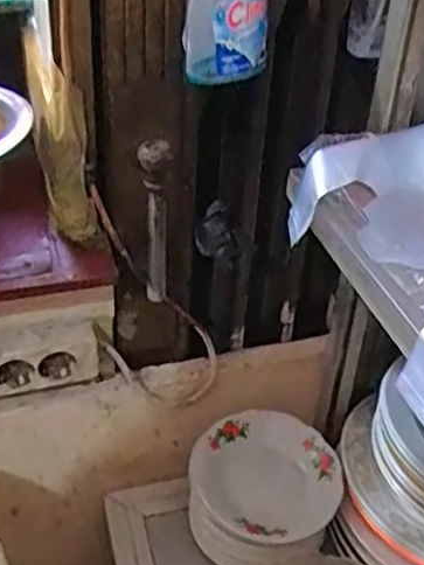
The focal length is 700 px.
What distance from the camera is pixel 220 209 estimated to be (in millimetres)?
739

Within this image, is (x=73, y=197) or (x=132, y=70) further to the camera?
(x=73, y=197)

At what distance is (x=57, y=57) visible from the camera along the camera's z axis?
0.591 m

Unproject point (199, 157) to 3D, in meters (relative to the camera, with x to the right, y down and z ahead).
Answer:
(-0.013, -0.125, 0.692)

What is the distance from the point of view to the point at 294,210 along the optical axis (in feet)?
1.892

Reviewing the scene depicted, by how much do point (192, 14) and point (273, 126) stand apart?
0.194 m

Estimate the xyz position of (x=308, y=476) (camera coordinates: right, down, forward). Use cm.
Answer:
(10.3, 20.4, 75.6)

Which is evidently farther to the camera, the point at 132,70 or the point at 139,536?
the point at 139,536

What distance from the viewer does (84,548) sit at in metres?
0.861

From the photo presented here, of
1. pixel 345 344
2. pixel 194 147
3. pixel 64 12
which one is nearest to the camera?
pixel 64 12

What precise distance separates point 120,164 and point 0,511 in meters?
0.424

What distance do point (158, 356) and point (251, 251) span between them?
6.52 inches

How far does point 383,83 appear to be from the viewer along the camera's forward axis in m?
0.582

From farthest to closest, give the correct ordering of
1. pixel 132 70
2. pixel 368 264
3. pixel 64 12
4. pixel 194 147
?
pixel 194 147 → pixel 132 70 → pixel 64 12 → pixel 368 264

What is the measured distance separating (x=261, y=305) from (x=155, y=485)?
240 millimetres

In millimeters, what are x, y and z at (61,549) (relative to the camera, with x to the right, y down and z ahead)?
(-173, 307, 851)

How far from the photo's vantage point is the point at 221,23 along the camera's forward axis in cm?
54.4

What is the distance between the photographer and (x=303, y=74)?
70.8cm

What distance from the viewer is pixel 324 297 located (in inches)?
34.45

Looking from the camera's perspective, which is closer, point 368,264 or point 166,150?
point 368,264

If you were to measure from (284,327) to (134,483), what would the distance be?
0.840ft

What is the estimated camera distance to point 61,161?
0.662 meters

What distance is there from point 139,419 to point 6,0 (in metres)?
0.480
